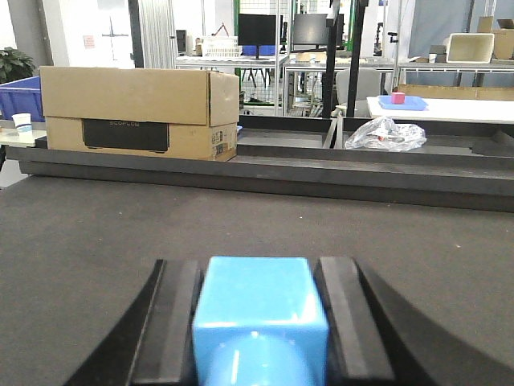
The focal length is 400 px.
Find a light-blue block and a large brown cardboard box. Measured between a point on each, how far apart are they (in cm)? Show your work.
Light-blue block: at (261, 325), depth ≈ 8.6 cm
Large brown cardboard box: at (140, 112), depth ≈ 98.6 cm
Gap across the image ≈ 34.8 cm
Depth gap = 98.6 - 8.6 = 90.0 cm
Straight-line distance = √(gap across the image² + depth gap²) = √(34.8² + 90.0²) = 96.5 cm
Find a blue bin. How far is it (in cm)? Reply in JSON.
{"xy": [20, 96], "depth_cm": 165.3}
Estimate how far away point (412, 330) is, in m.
0.08
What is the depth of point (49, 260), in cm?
70.5
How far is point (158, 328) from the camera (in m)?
0.09
